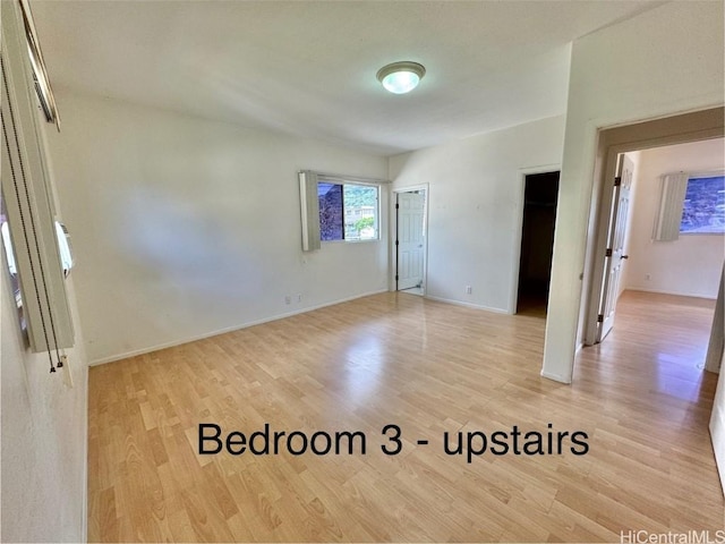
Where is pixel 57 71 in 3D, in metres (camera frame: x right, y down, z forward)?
(-2.30, -1.51, 2.21)

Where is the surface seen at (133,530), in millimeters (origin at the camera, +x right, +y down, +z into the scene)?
(-1020, 1151, 1300)

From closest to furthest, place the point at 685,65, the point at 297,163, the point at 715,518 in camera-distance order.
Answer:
the point at 715,518
the point at 685,65
the point at 297,163

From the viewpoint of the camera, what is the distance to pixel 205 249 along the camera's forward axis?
3367 millimetres

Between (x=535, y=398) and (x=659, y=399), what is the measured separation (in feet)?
2.89

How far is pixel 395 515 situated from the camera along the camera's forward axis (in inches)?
53.2

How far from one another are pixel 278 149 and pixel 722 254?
23.1 ft

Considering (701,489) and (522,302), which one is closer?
(701,489)

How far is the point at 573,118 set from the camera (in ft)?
6.90

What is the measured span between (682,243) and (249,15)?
276 inches

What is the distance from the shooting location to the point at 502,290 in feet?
13.7

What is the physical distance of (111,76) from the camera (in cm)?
232

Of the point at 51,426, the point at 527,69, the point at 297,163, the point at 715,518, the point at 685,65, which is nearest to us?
the point at 51,426

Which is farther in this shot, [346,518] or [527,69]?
[527,69]

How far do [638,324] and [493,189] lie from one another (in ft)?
8.10

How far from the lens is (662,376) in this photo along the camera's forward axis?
2426mm

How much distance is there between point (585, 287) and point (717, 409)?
126cm

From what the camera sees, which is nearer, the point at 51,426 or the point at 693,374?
the point at 51,426

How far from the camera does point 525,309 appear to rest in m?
4.32

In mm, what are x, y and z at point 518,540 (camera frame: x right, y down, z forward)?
(654, 1124, 1227)

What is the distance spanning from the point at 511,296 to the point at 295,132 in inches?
145

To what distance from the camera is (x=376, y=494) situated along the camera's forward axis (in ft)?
4.77

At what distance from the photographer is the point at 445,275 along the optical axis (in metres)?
4.81
